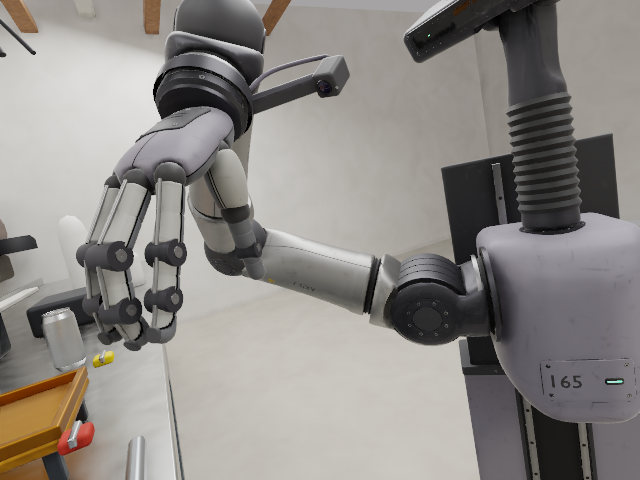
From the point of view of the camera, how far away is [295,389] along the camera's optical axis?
2.206 metres

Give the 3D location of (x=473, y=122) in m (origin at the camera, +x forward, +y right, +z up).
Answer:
(6.056, 2.648, 2.027)

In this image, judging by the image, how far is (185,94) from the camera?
219 millimetres

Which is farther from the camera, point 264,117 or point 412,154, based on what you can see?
point 412,154

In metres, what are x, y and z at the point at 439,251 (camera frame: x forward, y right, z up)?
(5.119, 1.743, -0.168)

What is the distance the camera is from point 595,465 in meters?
0.573

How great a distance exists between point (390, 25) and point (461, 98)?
170.3 cm

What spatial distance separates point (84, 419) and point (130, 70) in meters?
4.207

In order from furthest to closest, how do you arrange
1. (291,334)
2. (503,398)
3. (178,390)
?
(291,334)
(178,390)
(503,398)

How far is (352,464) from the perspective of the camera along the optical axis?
1.522 meters

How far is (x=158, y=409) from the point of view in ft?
1.752

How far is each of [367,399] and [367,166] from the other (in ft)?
12.355

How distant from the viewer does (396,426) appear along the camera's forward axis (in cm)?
170.0

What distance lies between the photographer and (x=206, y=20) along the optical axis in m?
0.243

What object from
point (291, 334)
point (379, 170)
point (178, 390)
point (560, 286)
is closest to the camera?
point (560, 286)

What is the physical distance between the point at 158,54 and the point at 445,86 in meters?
4.295

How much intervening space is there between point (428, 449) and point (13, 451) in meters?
1.552

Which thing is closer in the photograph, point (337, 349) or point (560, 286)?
point (560, 286)

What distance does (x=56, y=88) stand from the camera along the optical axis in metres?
3.504

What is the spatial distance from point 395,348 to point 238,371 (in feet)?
3.817

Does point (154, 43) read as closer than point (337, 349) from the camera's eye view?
No

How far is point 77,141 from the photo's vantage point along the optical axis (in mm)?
3594

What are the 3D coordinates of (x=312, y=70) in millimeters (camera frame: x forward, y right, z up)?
(4707, -101, 2273)
